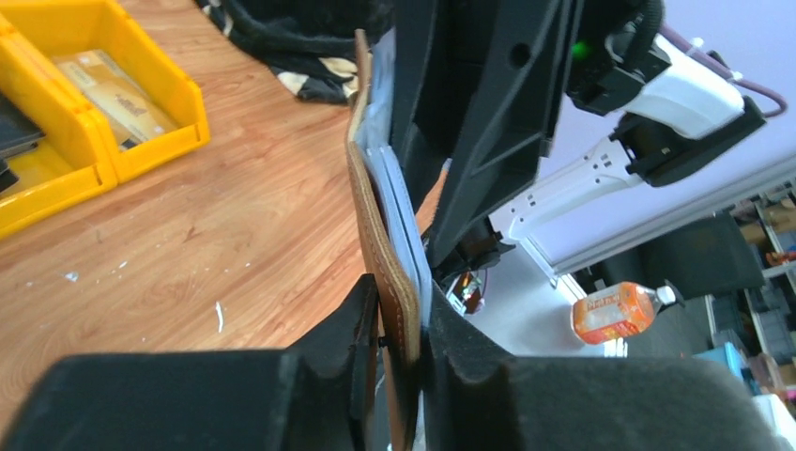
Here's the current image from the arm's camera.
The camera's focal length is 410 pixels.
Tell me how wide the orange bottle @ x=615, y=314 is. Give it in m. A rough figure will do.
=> Something like 0.10m.
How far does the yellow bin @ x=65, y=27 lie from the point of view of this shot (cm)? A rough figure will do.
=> That's 42cm.
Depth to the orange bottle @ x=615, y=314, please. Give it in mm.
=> It's 816mm away.
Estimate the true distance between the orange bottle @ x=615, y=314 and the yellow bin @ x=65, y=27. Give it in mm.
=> approx 958mm
